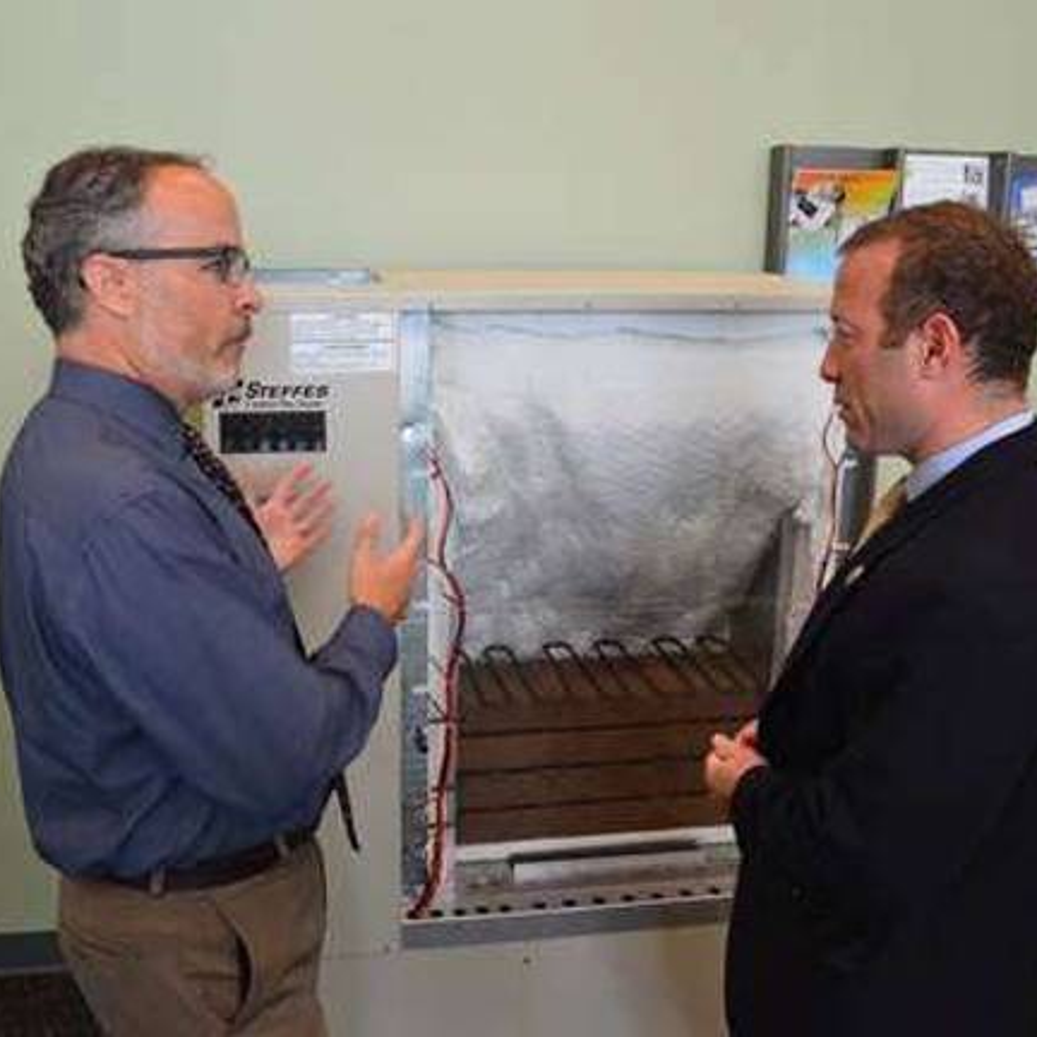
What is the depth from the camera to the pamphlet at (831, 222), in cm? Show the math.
Opposite edges: (786, 199), (894, 199)
Physical size across the view ≈ 20.5 cm
Apparent size = 894 - 786 = 108 px
Focal length ≈ 1180 px
Depth = focal length * physical size / apparent size = 1180 * 20.5 / 108 = 224.0 cm
